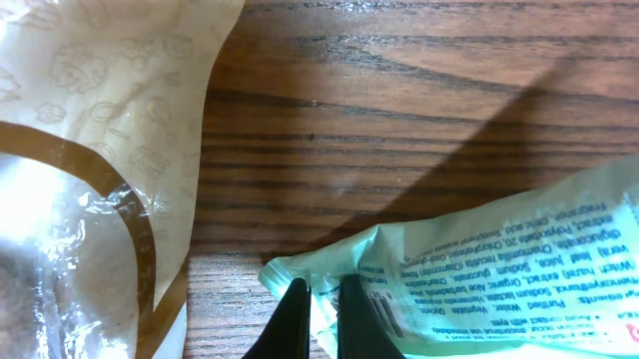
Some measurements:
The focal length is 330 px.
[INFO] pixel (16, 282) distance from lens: 0.069 m
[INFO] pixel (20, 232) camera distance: 0.065 m
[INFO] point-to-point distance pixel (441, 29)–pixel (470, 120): 0.026 m
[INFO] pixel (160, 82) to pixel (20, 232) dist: 0.042 m
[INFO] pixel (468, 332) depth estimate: 0.083 m
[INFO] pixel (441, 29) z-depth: 0.082 m
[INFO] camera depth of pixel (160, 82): 0.064 m
